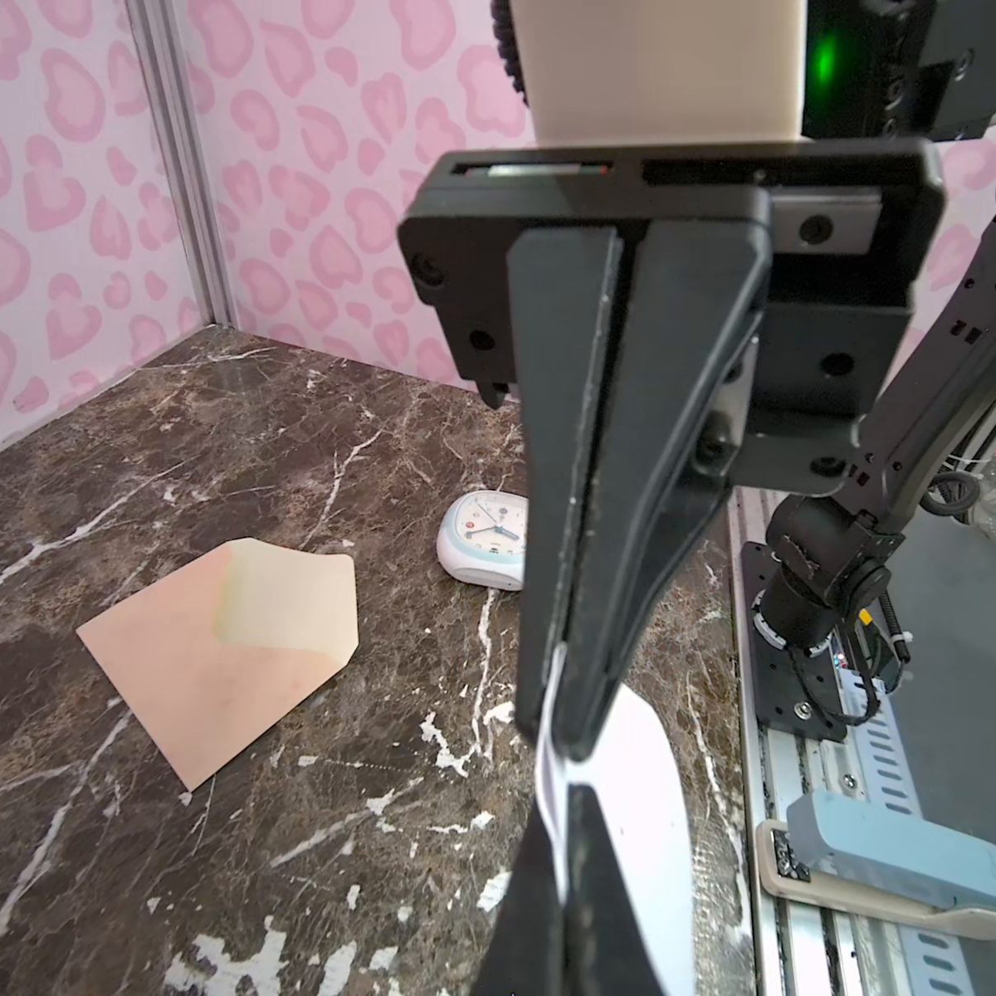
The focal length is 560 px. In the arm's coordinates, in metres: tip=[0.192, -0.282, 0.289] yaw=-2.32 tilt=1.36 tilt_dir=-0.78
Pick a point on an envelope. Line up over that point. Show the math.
Envelope: pixel (218, 665)
Where the gripper would land: (556, 819)
Error right in the picture ≈ -0.203 m
Error up in the picture ≈ 0.204 m
Picture right, in the arm's axes = (cos(yaw), sin(yaw)) = (cos(-2.32), sin(-2.32)) = (-0.681, -0.732)
Picture up, in the arm's axes = (-sin(yaw), cos(yaw)) = (0.732, -0.681)
Move = error right * picture right + error up * picture up = -0.203 * (-0.681, -0.732) + 0.204 * (0.732, -0.681) = (0.288, 0.010) m
Goal = tip + move = (0.192, -0.282) + (0.288, 0.010) = (0.480, -0.272) m
Distance to move = sqrt(0.288^2 + 0.010^2) = 0.288 m
Lined up before the move (within 0.02 m)? 0.288 >= 0.02, so no
